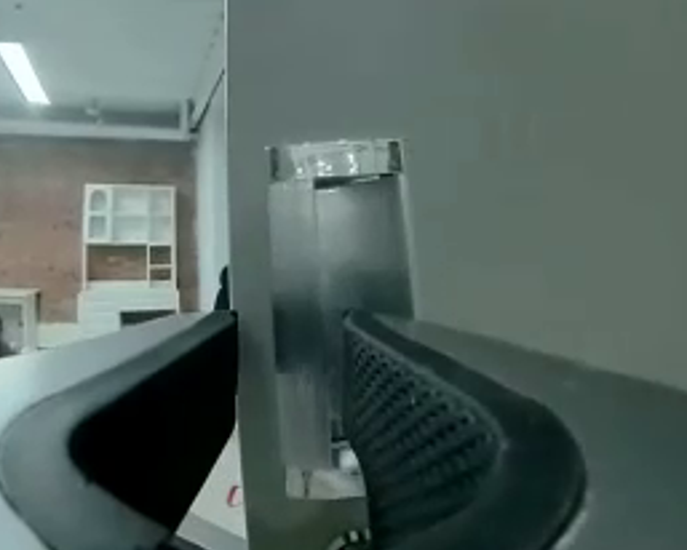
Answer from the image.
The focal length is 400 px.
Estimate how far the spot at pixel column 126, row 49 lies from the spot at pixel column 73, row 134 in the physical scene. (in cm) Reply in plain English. distance from the spot at pixel column 73, row 134 to the spot at pixel column 126, row 49 is roughly 164.0 cm
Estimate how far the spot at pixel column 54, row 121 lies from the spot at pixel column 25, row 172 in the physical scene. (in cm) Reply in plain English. distance from the spot at pixel column 25, row 172 to the spot at pixel column 54, row 121 is roughly 67.6 cm
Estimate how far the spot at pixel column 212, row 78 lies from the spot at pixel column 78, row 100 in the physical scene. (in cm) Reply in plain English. distance from the spot at pixel column 78, row 100 to the spot at pixel column 212, row 78 is roughly 174.7 cm
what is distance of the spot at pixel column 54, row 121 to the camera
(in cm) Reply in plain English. The camera sees the spot at pixel column 54, row 121 at a depth of 353.2 cm.
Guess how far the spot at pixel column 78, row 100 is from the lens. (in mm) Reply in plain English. The distance from the camera to the spot at pixel column 78, row 100 is 3550 mm.
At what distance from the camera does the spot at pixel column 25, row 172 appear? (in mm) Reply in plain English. From the lens, the spot at pixel column 25, row 172 is about 3602 mm away.
